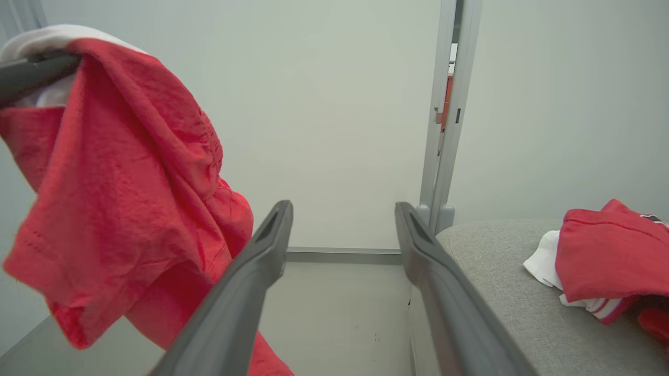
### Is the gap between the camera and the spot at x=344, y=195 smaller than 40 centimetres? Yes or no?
No.

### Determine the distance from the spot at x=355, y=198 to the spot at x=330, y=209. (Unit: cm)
8.1 centimetres.

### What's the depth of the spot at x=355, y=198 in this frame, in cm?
73.0 centimetres.

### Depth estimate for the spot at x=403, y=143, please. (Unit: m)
0.654 metres.

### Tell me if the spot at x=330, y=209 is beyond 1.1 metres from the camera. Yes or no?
No.

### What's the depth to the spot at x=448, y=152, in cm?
65.5 centimetres.

